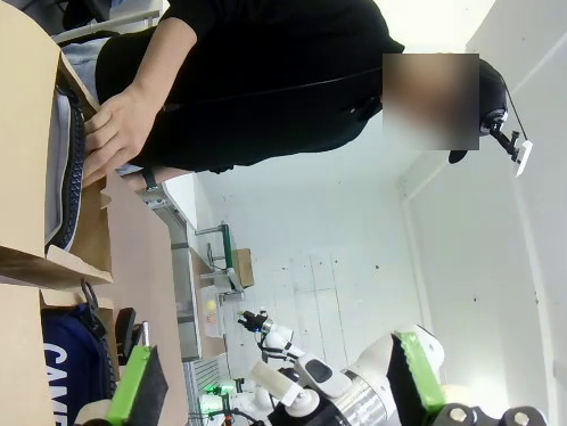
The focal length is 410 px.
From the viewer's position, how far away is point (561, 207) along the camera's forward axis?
191.1 cm

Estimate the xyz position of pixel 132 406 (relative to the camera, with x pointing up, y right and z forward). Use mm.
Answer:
(-53, -42, 100)

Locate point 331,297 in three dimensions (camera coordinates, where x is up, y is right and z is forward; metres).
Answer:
(-0.757, 0.436, 3.636)

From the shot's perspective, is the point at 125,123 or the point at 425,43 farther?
the point at 425,43

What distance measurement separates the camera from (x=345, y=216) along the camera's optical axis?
12.746ft

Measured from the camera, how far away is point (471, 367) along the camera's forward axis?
109.23 inches

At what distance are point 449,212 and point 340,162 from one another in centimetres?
104.3

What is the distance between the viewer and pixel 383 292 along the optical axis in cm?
364.4

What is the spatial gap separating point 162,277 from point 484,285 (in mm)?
2418

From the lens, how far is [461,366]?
9.586ft

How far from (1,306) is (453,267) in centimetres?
327.2

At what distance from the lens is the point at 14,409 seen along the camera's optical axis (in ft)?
0.802

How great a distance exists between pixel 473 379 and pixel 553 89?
2130 mm

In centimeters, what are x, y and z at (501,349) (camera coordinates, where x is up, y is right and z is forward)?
(-90.2, 148.9, 243.4)

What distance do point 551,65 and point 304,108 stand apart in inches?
76.38

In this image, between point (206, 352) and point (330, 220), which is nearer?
point (206, 352)

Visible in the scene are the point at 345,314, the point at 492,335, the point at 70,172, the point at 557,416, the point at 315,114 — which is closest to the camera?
the point at 70,172

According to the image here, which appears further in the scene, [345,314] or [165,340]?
[345,314]

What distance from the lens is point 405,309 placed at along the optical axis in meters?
3.581

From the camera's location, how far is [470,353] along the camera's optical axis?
9.212ft

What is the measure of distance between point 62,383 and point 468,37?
9.924ft

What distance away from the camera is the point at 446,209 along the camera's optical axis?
319.4cm

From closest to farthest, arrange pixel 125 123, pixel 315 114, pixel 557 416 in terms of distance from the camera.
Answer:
pixel 125 123
pixel 315 114
pixel 557 416
